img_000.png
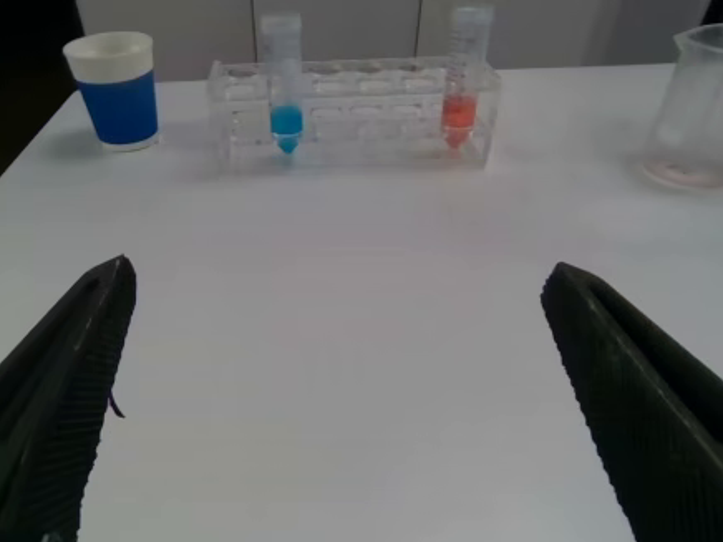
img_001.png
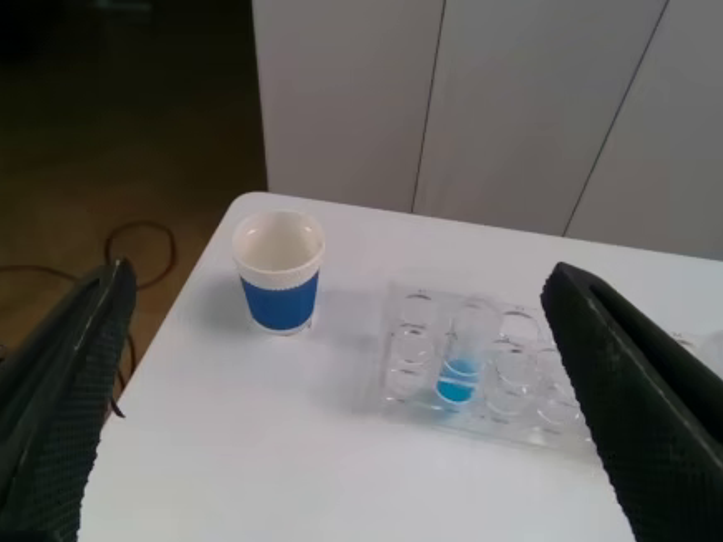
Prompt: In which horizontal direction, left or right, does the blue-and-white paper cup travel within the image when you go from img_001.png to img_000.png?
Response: left

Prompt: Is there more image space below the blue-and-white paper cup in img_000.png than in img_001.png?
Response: yes

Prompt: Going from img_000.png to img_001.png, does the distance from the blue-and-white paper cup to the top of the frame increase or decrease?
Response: increase

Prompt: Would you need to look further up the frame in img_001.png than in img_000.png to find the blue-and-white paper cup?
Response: no

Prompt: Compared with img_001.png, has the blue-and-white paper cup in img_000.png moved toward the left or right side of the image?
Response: left

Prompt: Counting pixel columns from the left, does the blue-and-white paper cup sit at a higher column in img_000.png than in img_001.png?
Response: no

